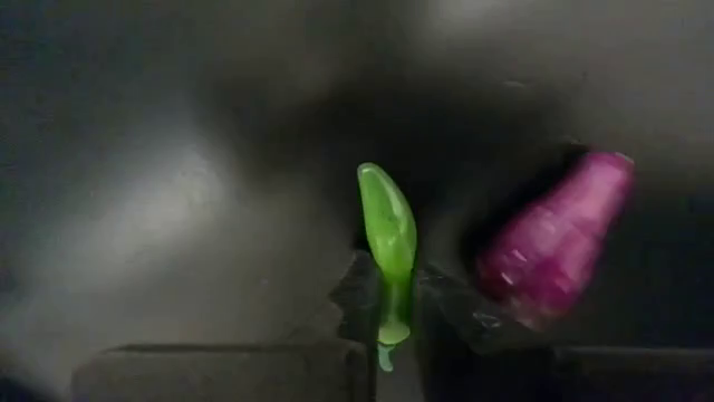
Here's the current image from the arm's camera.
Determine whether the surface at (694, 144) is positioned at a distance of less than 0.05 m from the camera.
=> No.
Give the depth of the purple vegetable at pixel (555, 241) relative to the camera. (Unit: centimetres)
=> Roughly 9.0 cm from the viewpoint.
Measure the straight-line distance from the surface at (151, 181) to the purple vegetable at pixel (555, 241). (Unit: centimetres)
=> Straight line: 11.7 cm.
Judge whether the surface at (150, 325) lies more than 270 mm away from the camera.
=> No.
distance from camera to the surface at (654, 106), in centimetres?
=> The surface at (654, 106) sits about 9.9 cm away.
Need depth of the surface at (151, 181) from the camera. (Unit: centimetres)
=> Around 11.1 cm.
